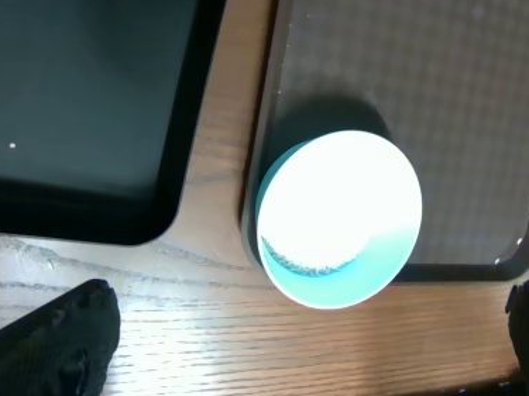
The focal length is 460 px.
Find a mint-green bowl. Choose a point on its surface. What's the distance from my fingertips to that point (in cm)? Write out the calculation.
Where the fingertips would meet: pixel (307, 304), depth ≈ 9.5 cm
Mint-green bowl: pixel (340, 217), depth ≈ 33.6 cm
Forward = object depth - fingertip depth = 33.6 - 9.5 = 24.1 cm
Right of the fingertips ≈ 2.2 cm
Down from the fingertips ≈ 2.1 cm
Distance = √(forward² + right² + down²) = √(24.1² + 2.2² + 2.1²) = 24.3 cm
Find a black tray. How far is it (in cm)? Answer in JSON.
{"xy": [13, 72], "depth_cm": 25.3}
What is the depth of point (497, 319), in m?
0.438
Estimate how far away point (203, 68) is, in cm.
27.8
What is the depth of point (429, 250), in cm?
39.1
